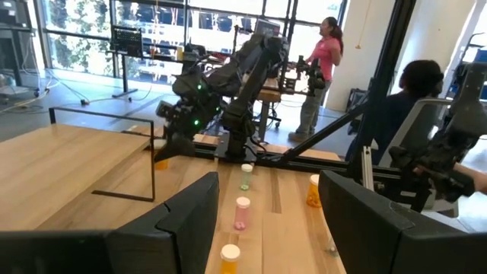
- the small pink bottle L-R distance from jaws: Left 1.8 cm
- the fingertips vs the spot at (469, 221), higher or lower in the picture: Higher
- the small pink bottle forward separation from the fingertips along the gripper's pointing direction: 31.0 cm
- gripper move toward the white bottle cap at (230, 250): Left 3.2 cm, down 21.5 cm and forward 18.0 cm
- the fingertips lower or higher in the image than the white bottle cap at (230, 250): Higher
